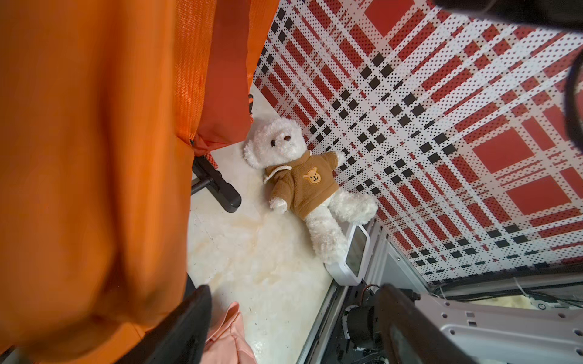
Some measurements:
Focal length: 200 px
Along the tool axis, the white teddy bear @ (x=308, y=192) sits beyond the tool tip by 29.9 centimeters.
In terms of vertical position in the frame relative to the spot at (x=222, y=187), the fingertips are further down.
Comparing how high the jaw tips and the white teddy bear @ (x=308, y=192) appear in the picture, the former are lower.
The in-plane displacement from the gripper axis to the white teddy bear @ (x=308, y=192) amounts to 2.9 centimeters right and 12.2 centimeters down.
